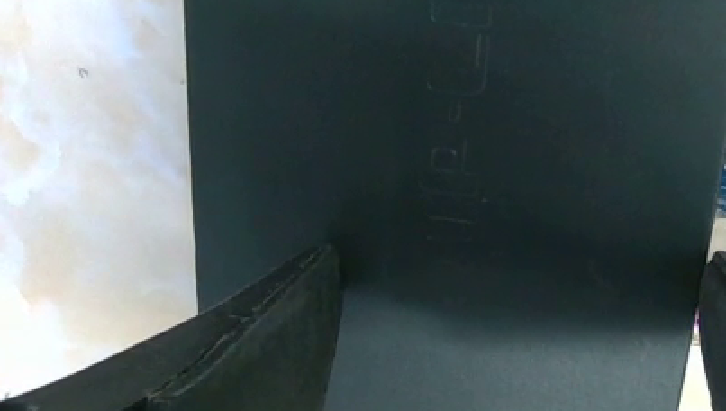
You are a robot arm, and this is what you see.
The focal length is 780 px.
distance between the spot at (263, 292) and the spot at (390, 17) (mm):
51
the spot at (53, 94) behind the spot at (390, 17) (depth) (mm):
53
Euclidean the spot at (339, 294)–the spot at (53, 94) (mm):
84
farther of the spot at (263, 292) and the spot at (339, 294):
spot at (339, 294)
the spot at (683, 105) camera distance (mm):
127
the spot at (314, 278) range from camera (mm):
137
the spot at (654, 410) camera distance (mm):
149
